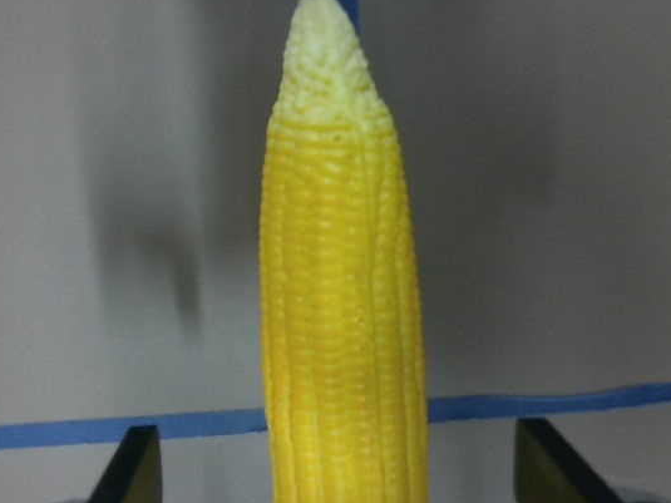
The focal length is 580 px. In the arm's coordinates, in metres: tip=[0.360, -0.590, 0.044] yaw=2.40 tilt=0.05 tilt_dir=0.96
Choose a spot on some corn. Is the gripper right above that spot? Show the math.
Corn: at (341, 312)
Where the gripper would land: (331, 426)
Offset right in the picture ≈ 0.003 m
Offset up in the picture ≈ 0.034 m
Picture right, in the arm's axes = (cos(yaw), sin(yaw)) = (cos(2.40), sin(2.40)) = (-0.737, 0.675)
Picture up, in the arm's axes = (-sin(yaw), cos(yaw)) = (-0.675, -0.737)
Move = offset right × picture right + offset up × picture up = 0.003 × (-0.737, 0.675) + 0.034 × (-0.675, -0.737) = (-0.025, -0.023) m
Goal = tip + move = (0.360, -0.590) + (-0.025, -0.023) = (0.335, -0.613) m
Distance to move = √((-0.025)² + (-0.023)²) = 0.034 m
Lined up (within 0.02 m)? 0.034 ≥ 0.02, so no
